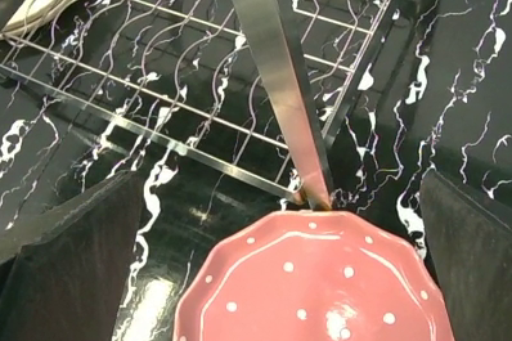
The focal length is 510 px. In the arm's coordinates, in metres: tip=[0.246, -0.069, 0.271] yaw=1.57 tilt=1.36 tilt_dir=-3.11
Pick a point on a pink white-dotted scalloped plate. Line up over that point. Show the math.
Pink white-dotted scalloped plate: at (310, 318)
Spot straight below the gripper: (329, 299)
Offset right in the image ≈ -0.014 m
Offset up in the image ≈ -0.012 m
Image right, in the arm's axes = (cos(yaw), sin(yaw)) = (cos(1.57), sin(1.57)) = (0.001, 1.000)
Image up, in the arm's axes = (-sin(yaw), cos(yaw)) = (-1.000, 0.001)
Move = offset right × image right + offset up × image up = -0.014 × (0.001, 1.000) + (-0.012) × (-1.000, 0.001) = (0.012, -0.014) m
New position = tip + move = (0.246, -0.069) + (0.012, -0.014) = (0.258, -0.083) m
Length of the move = √(0.012² + (-0.014)²) = 0.018 m
Lined up before moving (within 0.02 m)? 0.018 < 0.02, so yes
